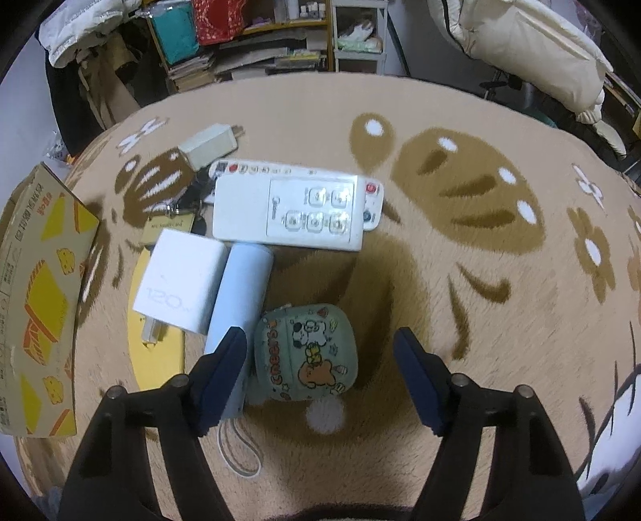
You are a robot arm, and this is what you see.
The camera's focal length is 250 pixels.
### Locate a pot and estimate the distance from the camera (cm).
No pot visible

